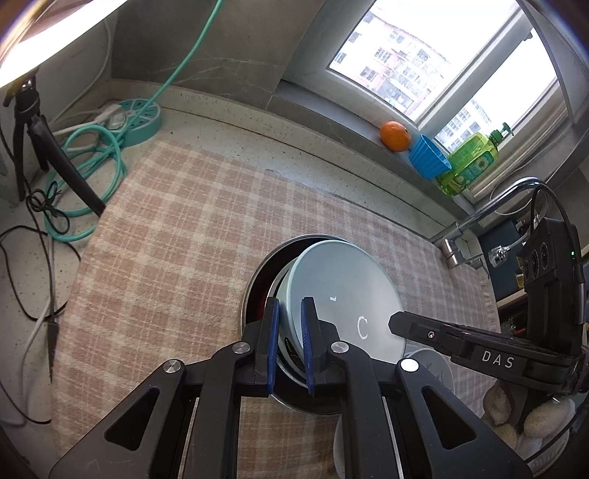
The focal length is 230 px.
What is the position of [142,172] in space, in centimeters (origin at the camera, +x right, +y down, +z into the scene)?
(-17.4, -8.5, 21.7)

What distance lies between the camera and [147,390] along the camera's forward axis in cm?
5.2

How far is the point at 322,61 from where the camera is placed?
366 millimetres

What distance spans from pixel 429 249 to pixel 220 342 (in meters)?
0.43

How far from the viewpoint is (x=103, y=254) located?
163 mm

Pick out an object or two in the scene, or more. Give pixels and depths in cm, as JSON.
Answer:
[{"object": "orange", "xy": [395, 136], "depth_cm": 40.1}, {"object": "checked cloth", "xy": [176, 251], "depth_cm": 20.3}, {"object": "pale blue bowl", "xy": [342, 290], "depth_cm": 17.8}]

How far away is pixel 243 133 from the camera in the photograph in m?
0.38

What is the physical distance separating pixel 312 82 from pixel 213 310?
0.48 meters

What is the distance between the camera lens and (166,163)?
0.794 feet

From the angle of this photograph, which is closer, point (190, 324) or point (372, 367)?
point (372, 367)

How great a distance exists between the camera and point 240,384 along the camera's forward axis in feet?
0.21

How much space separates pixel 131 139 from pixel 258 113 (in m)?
0.23

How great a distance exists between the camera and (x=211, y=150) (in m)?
0.33

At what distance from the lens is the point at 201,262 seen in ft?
0.69

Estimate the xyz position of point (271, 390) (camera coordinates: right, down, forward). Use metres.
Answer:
(-0.006, 0.050, 0.067)

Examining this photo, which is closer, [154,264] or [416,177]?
[154,264]

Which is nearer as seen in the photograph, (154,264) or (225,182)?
(154,264)

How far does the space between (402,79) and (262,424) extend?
67.8 cm
